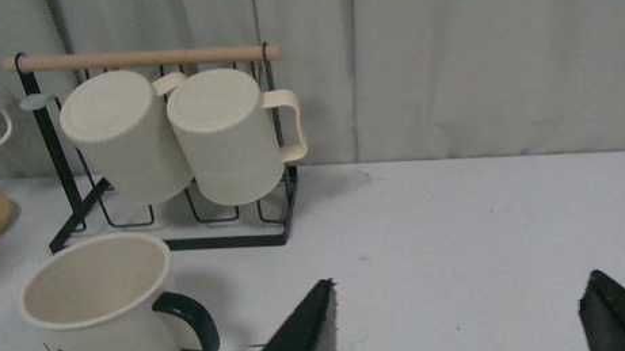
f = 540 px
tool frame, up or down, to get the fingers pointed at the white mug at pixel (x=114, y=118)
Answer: Down
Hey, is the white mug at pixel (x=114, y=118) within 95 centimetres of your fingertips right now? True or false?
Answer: True
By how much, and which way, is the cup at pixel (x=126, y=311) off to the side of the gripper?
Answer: Left 17.0 centimetres
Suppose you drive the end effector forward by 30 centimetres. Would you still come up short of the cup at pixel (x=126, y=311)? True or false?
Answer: False
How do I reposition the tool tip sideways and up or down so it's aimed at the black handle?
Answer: Left 14.7 centimetres, then down 18.0 centimetres
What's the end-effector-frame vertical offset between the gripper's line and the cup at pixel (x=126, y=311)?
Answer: Down 17.1 centimetres
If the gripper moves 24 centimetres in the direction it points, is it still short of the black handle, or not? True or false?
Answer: False
